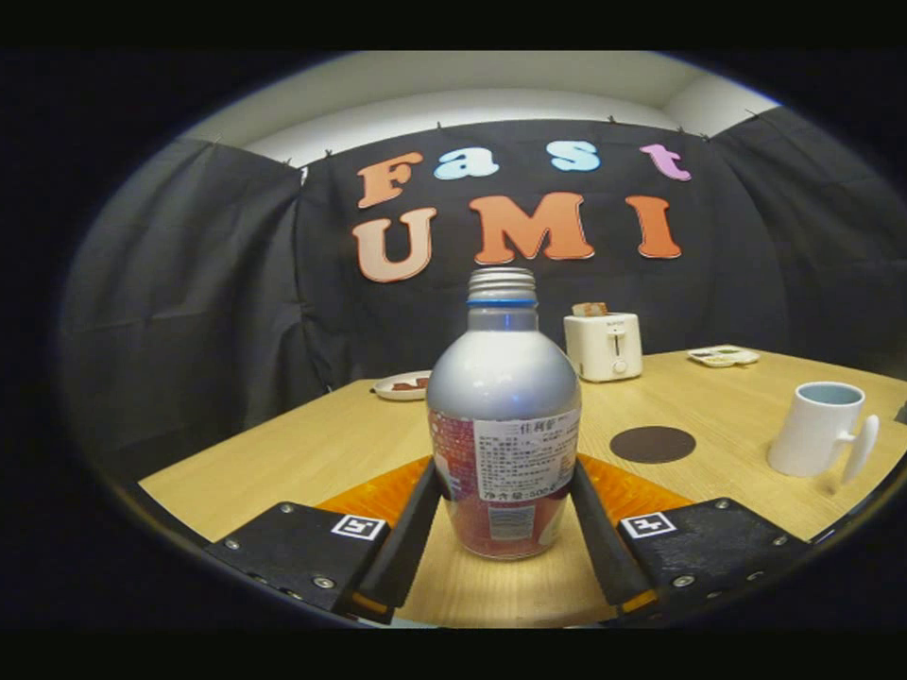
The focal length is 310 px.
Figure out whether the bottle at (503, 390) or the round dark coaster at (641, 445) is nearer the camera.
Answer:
the bottle
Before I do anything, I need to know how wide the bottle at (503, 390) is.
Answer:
Close to 2.2 inches.
